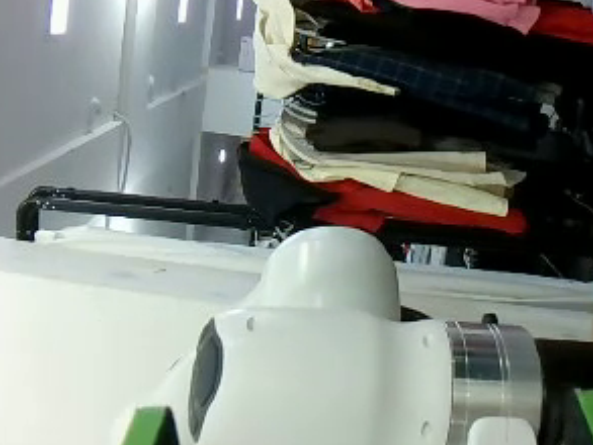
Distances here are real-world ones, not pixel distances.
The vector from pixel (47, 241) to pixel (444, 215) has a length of 1.2 m.
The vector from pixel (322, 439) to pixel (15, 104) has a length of 2.7 m.
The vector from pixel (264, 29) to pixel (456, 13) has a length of 0.5 m.
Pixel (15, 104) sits 2.7 m from the camera.
